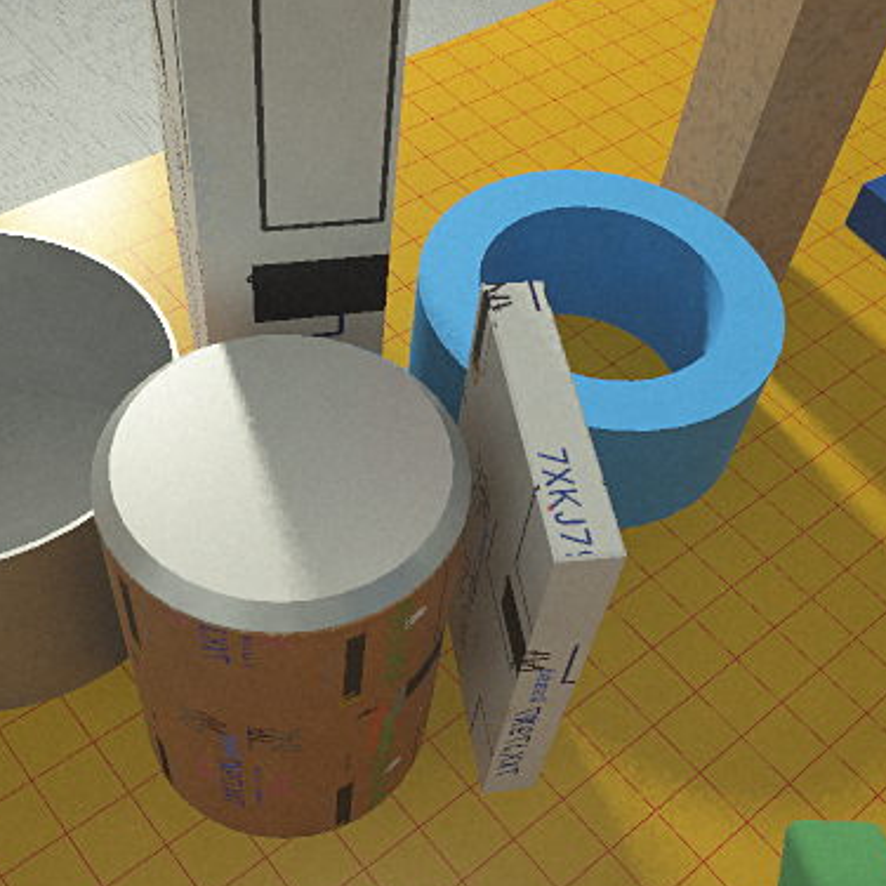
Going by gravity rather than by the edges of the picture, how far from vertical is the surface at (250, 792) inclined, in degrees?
0
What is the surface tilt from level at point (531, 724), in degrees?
90
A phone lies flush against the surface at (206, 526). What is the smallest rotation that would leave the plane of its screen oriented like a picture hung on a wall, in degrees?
90
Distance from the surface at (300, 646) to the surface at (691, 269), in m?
0.219
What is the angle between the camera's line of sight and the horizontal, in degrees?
50
